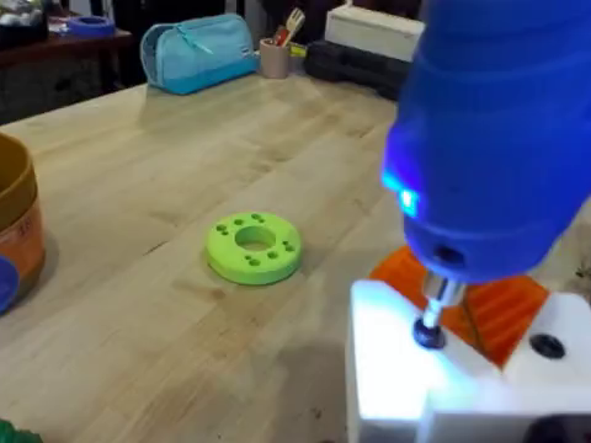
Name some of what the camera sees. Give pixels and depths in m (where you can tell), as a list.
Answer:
- white holder [385,368]
- screwdriver [532,111]: 0.092 m
- dark-green vegetable [9,432]

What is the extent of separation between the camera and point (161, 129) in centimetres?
63.2

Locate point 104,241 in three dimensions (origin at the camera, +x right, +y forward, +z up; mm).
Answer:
(-177, 432, -19)

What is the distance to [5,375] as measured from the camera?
31.4 cm

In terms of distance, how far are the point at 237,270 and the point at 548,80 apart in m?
0.327

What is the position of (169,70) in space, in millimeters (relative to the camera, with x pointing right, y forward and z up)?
(-193, 713, 233)

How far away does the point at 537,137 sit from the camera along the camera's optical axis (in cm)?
9.4

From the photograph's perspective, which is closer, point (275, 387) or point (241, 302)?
point (275, 387)

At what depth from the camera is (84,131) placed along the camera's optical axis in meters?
0.609

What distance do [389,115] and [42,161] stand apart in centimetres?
52.1

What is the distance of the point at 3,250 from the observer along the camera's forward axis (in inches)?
12.88

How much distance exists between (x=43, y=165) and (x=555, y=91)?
1.824 feet

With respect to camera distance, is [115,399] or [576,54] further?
[115,399]

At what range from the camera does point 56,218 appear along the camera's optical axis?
455mm

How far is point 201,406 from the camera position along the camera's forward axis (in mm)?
303

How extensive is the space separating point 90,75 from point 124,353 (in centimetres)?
293.0

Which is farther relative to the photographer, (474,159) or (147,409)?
(147,409)

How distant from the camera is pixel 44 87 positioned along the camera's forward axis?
265.6 cm
